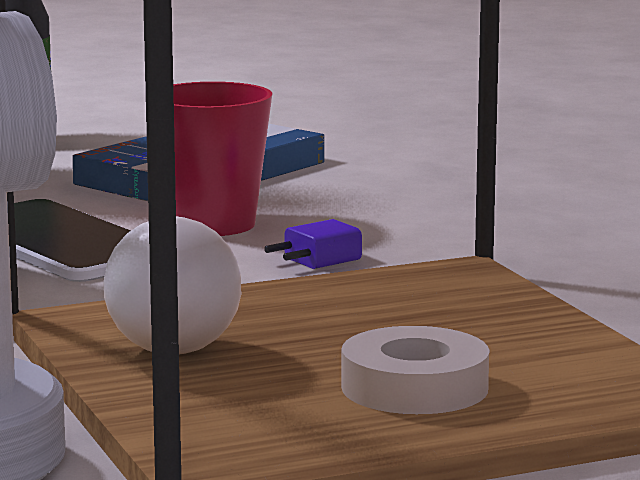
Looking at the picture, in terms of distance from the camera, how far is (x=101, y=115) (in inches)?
61.13

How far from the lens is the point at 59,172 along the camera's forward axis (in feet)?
4.525

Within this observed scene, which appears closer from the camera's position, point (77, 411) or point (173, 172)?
point (173, 172)

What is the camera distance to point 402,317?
1033 millimetres

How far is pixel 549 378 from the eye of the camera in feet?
3.100

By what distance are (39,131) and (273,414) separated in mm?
173

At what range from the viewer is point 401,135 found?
4.878ft

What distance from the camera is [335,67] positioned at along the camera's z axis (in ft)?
5.697

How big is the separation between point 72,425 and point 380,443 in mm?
150

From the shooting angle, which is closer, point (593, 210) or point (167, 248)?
point (167, 248)

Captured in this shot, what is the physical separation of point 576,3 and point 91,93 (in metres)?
0.633

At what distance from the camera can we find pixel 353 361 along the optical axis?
911 mm

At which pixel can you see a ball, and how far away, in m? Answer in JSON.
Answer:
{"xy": [196, 281], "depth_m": 0.943}

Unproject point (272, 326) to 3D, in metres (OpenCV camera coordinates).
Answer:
(-0.024, 0.044, 1.019)

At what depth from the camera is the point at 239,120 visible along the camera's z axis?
120.0cm

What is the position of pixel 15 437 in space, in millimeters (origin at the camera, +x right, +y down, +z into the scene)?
(-127, 82, 837)

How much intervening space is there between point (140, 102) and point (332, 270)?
0.483m

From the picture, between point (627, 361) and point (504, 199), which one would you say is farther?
point (504, 199)

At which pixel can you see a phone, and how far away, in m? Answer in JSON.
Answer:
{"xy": [64, 239], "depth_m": 1.189}
